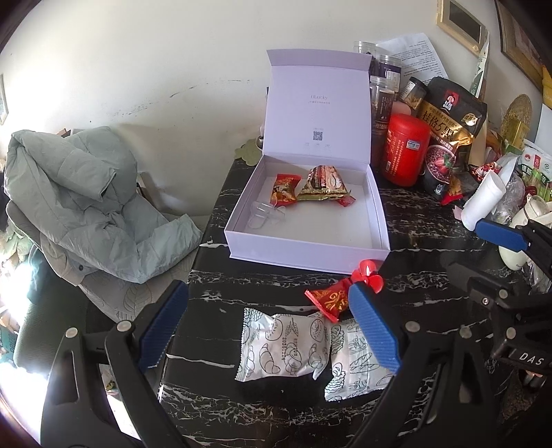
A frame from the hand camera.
The red candy packet at column 328, row 298 lies at a distance from the red snack packet at column 283, row 187 of about 22.6 cm.
A string stretched from the gold-brown packet at column 322, row 184 to the red canister at column 405, row 148 would measure 20.7 cm.
Going straight from the surface at column 182, row 185 to the open lilac box at column 375, row 203 covers 70.4 cm.
The image puts the red snack packet at column 283, row 187 at a depth of 39.3 cm.
Depth-wise, of the red candy packet at column 328, row 298 and the open lilac box at column 375, row 203, the nearer is the red candy packet.
The segment joining the surface at column 261, row 215 and the surface at column 199, row 65 has a length of 48.7 cm.
From where the picture was taken, the gold-brown packet at column 322, row 184 is about 37.7 cm away.
The estimated depth of the red canister at column 405, row 148 from the camera is 35.7 cm.
